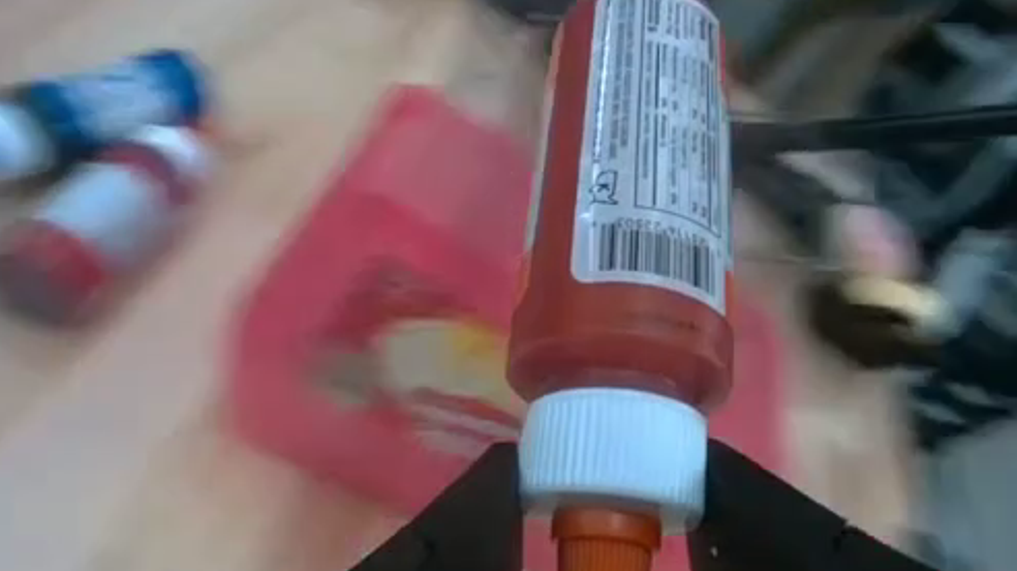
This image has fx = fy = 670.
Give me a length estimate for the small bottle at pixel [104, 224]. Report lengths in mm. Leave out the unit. 104
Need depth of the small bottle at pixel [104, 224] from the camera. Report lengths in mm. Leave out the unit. 247
